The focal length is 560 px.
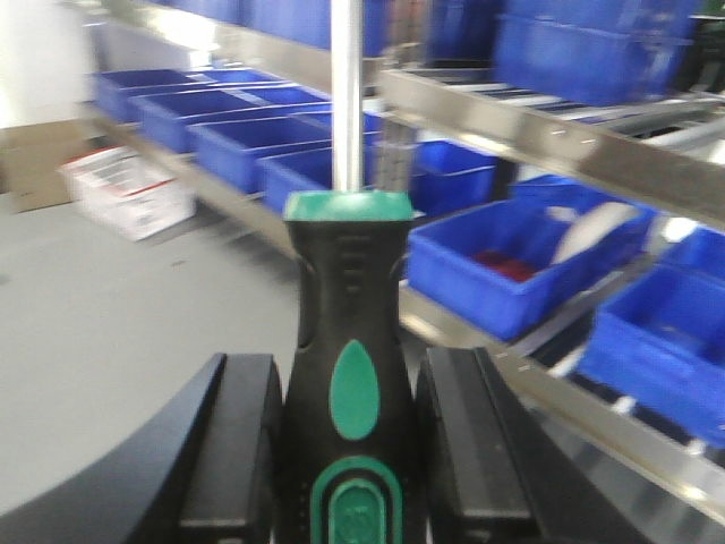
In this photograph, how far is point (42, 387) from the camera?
1610 millimetres

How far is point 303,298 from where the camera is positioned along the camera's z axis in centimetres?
11.5

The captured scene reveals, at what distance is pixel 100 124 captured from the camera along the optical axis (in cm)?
266.1

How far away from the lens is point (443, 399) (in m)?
0.096

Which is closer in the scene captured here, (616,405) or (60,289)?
(616,405)

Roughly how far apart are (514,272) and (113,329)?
1.285m

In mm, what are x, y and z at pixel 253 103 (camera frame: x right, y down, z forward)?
(-450, -676, 2653)

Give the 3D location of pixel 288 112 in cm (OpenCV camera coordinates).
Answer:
(-28.1, -62.4, 261.2)

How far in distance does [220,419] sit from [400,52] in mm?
1370

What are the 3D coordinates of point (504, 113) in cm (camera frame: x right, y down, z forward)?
(29.6, -25.2, 106.5)

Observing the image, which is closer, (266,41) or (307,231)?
(307,231)

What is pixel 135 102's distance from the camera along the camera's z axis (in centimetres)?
238.5

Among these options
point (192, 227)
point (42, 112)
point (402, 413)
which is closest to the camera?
point (402, 413)

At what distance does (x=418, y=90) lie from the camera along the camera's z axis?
120.1 cm

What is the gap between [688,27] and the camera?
143.6 cm

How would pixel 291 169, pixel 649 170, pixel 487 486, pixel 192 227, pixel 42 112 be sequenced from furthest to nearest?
pixel 42 112, pixel 192 227, pixel 291 169, pixel 649 170, pixel 487 486

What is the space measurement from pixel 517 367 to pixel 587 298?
1.450 feet

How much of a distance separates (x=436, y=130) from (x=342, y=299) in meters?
1.092

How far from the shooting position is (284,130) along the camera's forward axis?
94.84 inches

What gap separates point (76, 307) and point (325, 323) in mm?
2060

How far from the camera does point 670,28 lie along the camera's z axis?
1402mm

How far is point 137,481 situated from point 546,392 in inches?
49.67

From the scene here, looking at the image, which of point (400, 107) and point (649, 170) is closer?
point (649, 170)
